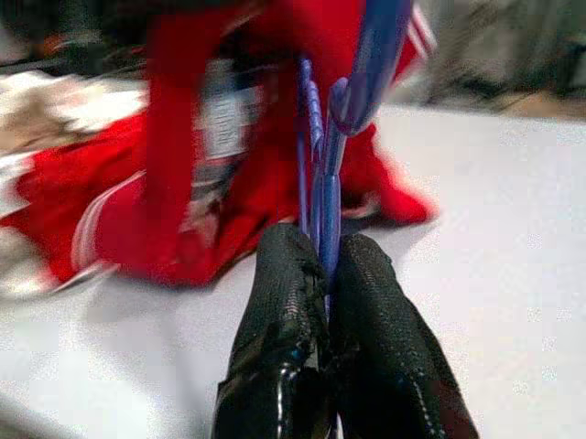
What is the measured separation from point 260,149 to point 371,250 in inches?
6.64

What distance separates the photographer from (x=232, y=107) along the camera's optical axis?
211 millimetres

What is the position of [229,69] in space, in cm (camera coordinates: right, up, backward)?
(-3.3, 8.1, -20.0)

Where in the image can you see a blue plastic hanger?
(322, 174)

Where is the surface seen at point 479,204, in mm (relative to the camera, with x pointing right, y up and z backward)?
(183, 13, -356)

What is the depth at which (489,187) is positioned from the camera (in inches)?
15.24

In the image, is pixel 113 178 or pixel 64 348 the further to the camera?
pixel 113 178

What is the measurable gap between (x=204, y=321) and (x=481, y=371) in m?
0.164

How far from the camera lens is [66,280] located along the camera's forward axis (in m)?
0.265

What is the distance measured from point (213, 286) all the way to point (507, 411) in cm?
18.6

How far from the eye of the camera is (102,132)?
49.6 centimetres

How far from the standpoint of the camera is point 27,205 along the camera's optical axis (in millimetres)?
282

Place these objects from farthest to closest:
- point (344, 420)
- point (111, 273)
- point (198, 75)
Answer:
point (111, 273) > point (198, 75) > point (344, 420)

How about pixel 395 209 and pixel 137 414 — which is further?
pixel 395 209

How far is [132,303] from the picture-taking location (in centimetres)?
25.1

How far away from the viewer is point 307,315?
0.207 ft

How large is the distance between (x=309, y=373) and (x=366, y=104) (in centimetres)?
4.4

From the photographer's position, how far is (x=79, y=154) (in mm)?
325
